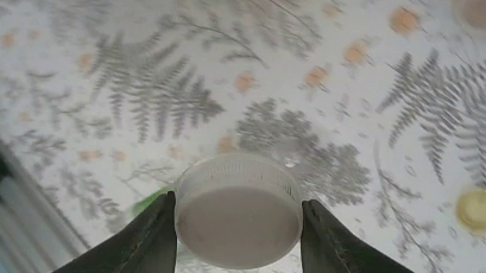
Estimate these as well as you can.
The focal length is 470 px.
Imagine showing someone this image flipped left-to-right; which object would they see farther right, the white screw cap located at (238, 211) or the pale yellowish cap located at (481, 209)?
the white screw cap
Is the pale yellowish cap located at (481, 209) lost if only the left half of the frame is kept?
yes
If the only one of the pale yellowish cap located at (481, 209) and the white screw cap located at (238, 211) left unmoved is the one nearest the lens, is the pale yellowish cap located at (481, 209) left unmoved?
no
